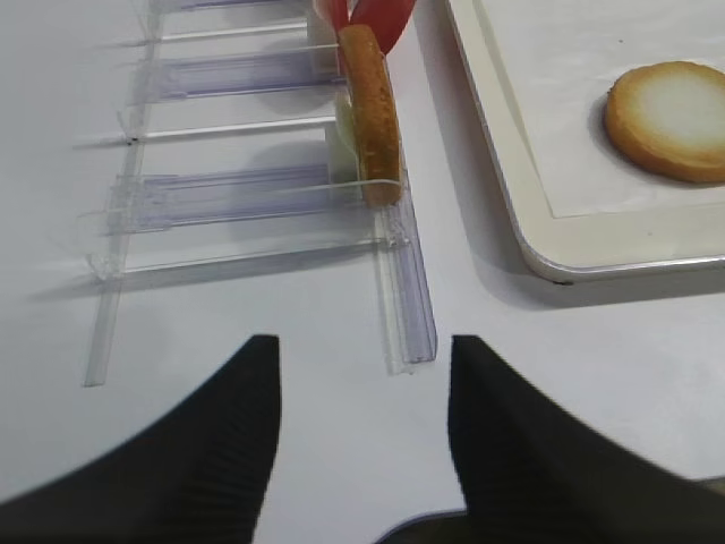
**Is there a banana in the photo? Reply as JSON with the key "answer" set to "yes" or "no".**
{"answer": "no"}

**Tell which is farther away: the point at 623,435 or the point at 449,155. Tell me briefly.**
The point at 449,155.

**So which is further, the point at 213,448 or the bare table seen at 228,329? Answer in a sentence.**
The bare table seen at 228,329 is farther.

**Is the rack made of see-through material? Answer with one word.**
Yes

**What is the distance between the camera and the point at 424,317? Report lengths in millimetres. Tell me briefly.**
Maybe 306mm.

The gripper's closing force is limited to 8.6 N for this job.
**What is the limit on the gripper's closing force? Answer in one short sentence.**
The closing force is limited to 8.6 N.

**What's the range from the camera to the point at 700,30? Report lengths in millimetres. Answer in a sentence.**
I'd estimate 431mm.

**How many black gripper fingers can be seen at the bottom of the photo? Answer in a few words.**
Two gripper fingers

